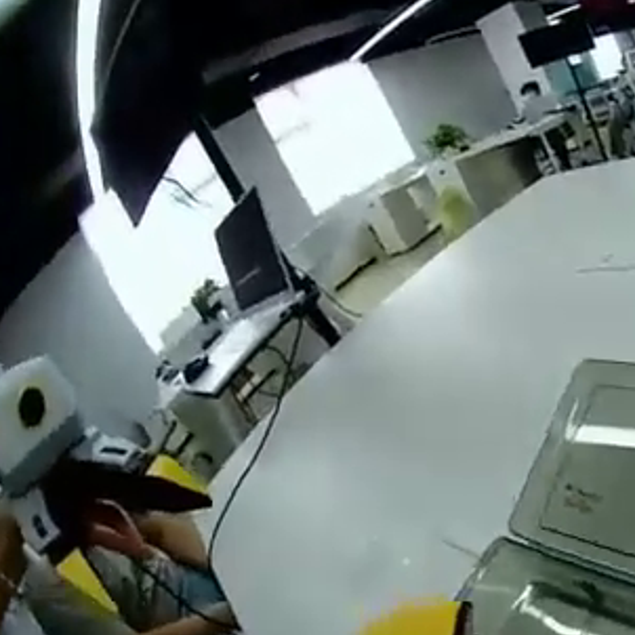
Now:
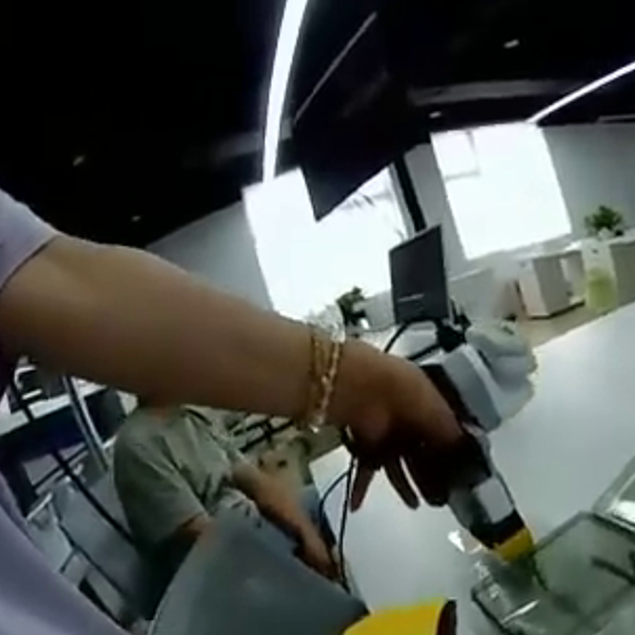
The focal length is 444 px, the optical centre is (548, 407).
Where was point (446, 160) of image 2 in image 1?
[274, 121]
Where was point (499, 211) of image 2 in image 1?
[338, 157]
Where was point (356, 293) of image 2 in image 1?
[209, 285]
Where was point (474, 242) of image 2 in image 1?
[316, 196]
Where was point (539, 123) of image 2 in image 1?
[363, 58]
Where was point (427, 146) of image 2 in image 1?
[252, 111]
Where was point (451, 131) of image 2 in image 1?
[273, 89]
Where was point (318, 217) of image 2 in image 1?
[136, 222]
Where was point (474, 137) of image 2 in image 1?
[298, 90]
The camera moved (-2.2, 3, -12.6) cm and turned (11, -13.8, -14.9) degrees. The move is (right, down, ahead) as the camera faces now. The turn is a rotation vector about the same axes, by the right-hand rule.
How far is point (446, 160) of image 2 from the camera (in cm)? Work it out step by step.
In image 1: (274, 121)
Lens distortion: too large to triangulate
Estimated depth ≈ 452.9 cm
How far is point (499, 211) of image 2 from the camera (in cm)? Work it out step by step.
In image 1: (338, 157)
Lens distortion: too large to triangulate
Estimated depth ≈ 493.7 cm
